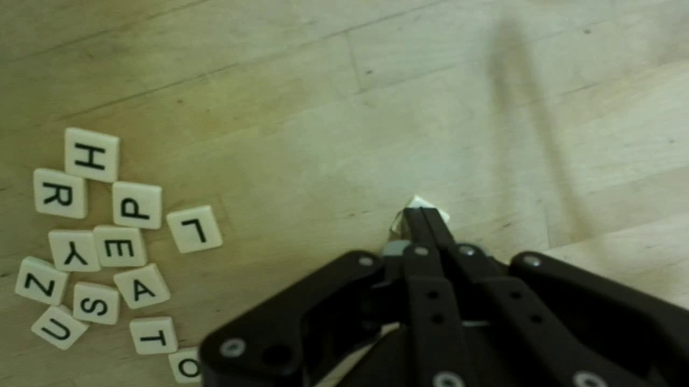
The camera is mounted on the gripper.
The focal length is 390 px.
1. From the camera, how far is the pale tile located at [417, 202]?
0.173 m.
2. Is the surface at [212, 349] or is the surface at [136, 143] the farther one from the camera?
The surface at [136, 143].
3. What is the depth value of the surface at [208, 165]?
0.163 m.
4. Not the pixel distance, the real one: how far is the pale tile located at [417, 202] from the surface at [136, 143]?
0.118 m.
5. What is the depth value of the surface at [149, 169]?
0.162 m.
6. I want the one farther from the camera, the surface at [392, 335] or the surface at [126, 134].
The surface at [126, 134].
